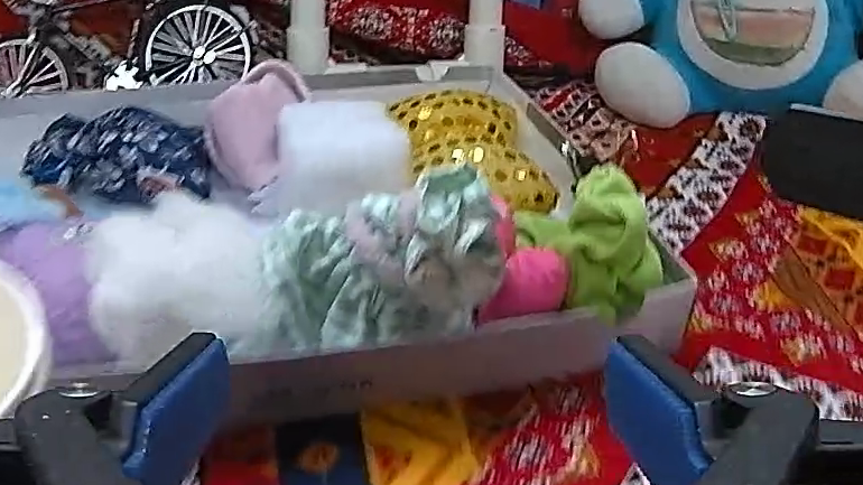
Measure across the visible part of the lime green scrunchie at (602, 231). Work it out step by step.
True span: about 4.8 cm
Edges: (571, 207), (635, 314)
Span in the image = sqrt((635 - 571)^2 + (314 - 207)^2) = 125 px
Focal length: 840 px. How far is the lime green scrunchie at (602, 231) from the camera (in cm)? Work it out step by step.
Depth = focal length * true span / span in the image = 840 * 4.8 / 125 = 32.3 cm
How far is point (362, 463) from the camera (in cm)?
26.8
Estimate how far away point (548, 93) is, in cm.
53.4
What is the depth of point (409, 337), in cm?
29.1
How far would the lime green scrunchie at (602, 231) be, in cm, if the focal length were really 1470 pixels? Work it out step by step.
Depth = focal length * true span / span in the image = 1470 * 4.8 / 125 = 56.4 cm
